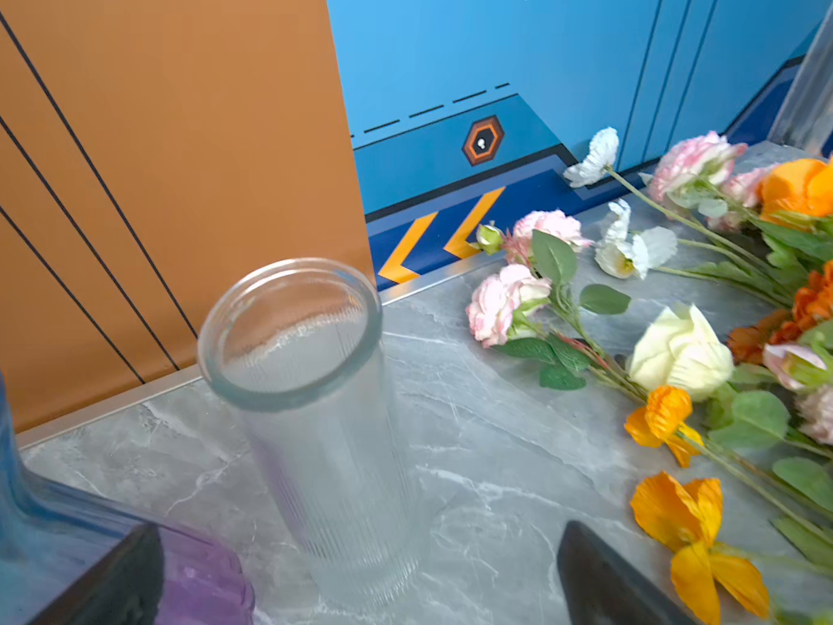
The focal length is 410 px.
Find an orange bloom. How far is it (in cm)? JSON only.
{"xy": [653, 424], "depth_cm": 26.5}
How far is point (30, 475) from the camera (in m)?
0.149
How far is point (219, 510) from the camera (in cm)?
31.3
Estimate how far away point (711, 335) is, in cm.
28.6
